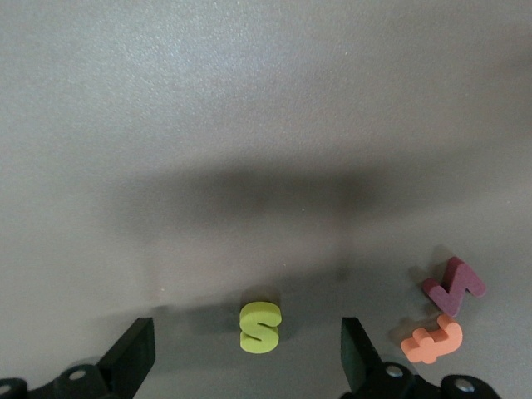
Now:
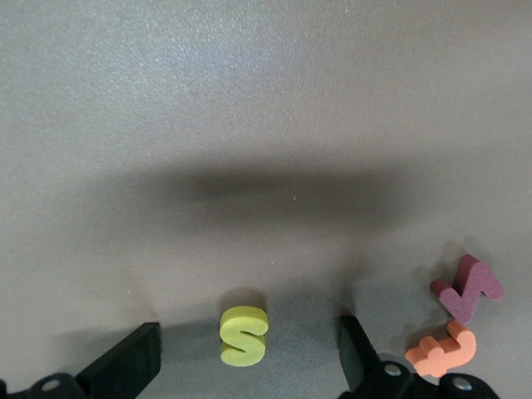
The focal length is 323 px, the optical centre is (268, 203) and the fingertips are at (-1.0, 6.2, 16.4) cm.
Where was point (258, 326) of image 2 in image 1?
[272, 319]
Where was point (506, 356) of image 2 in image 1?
[491, 345]
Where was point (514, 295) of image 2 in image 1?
[496, 292]
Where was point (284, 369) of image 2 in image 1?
[295, 356]
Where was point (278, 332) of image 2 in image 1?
[290, 323]
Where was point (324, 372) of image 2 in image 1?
[330, 360]
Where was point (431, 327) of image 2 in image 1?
[423, 320]
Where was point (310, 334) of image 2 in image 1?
[317, 326]
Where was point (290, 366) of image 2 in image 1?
[300, 353]
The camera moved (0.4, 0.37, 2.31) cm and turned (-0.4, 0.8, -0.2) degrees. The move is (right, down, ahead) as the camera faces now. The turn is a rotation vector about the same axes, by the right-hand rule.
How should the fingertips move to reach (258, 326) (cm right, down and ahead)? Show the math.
Match in image 1: (272, 319)
Lens distortion: small
With the camera's turn undone = (272, 319) rotated by (0.4, -0.8, 0.2) degrees = (267, 316)
Shift in y = 316 - 326 = -10 px
Pixels from centre = 316 - 203 = 113 px
Depth = (focal length * move down - pixels from centre * move ahead) / shift = (323 * 0.37 - 113 * 2.31) / (-10) = (119.51 - 261.03) / (-10) = -141.52 / (-10) = 14.2 cm
Right of the camera = (x - centre x) * depth / focal length = (258 - 268) * 14.2 / 323 = -0.4 cm
Down from the camera = (y - centre y) * depth / focal length = (326 - 203) * 14.2 / 323 = 5.4 cm
Offset = (right, down, depth) - fingertips = (-0.4, 5.4, 14.2) - (-1.0, 6.2, 16.4) = (0.6, -0.8, -2.2) cm
Between the fingers? yes
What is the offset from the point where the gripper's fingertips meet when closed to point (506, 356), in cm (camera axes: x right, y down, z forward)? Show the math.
Match in image 1: (491, 345)
Lens distortion: small
With the camera's turn undone = (491, 345) rotated by (0.4, -0.8, 0.2) degrees = (483, 342)
Shift in x = 483 - 506 = -23 px
Pixels from centre = 483 - 268 = 215 px
Depth = (focal length * move right - pixels from centre * move ahead) / shift = (323 * 0.4 - 215 * 2.31) / (-23) = (129.2 - 496.65) / (-23) = -367.45 / (-23) = 16.0 cm
Right of the camera: about 11.9 cm
Down from the camera: about 7.7 cm
Offset = (right, down, depth) - fingertips = (11.9, 7.7, 16.0) - (-1.0, 6.2, 16.4) = (12.9, 1.5, -0.4) cm
Between the fingers? no
